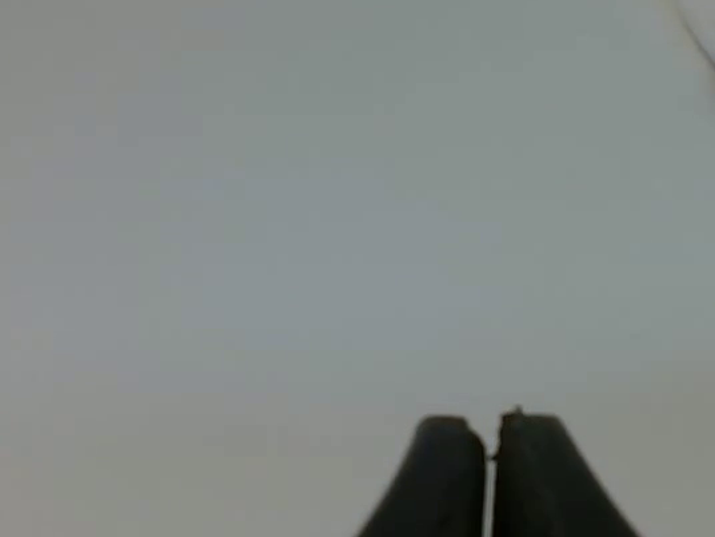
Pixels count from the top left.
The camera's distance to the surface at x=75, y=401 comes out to 0.31 meters.
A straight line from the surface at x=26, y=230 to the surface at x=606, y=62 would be 0.19 meters long.
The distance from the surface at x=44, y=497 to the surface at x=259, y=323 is 0.07 meters.
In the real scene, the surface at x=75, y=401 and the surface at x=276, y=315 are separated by 0.05 meters, point to point.
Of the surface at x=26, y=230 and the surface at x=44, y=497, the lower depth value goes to the surface at x=44, y=497.
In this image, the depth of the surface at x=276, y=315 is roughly 0.32 meters.
